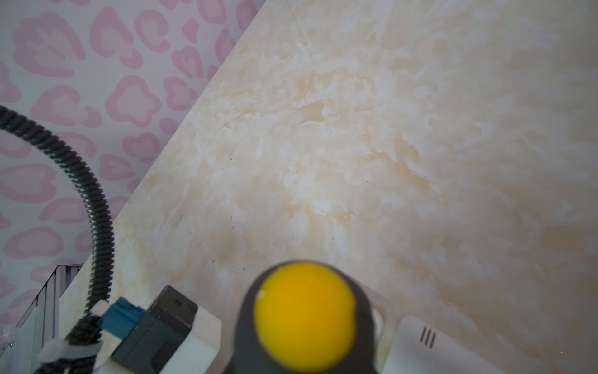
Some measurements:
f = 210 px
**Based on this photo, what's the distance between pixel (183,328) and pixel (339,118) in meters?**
roughly 0.206 meters

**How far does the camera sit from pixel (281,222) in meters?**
roughly 0.211 meters

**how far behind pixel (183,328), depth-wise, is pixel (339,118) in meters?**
roughly 0.108 meters

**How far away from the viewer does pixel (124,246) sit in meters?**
roughly 0.339 meters

